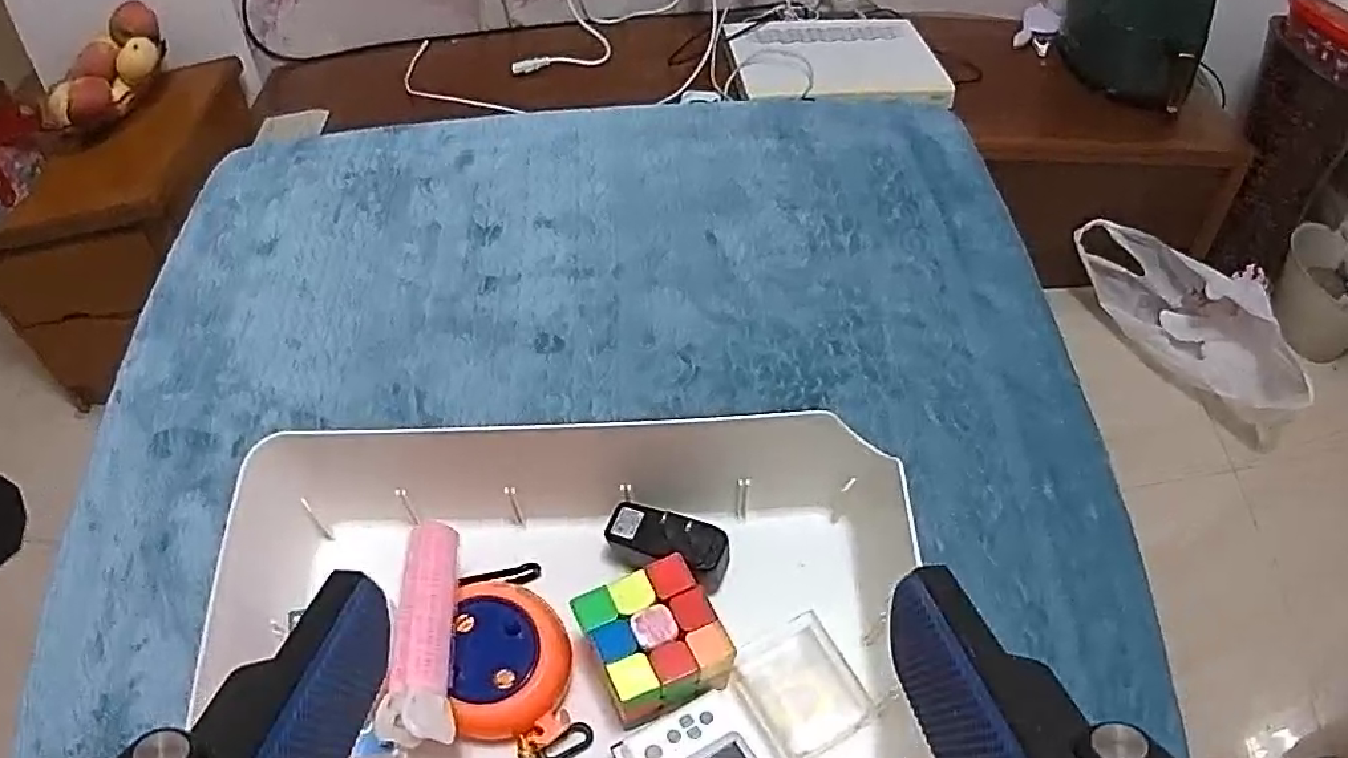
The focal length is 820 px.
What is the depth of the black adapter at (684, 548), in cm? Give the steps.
Physical size ≈ 6.2 cm
Endpoints: (609, 520), (727, 565)
Size in pixels = √((727 − 609)² + (565 − 520)²) = 126 px
Depth = focal length × physical size / size in pixels = 820 × 6.2 / 126 = 40.3 cm
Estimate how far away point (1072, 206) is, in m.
1.201
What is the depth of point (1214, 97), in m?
1.190
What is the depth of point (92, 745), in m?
0.345
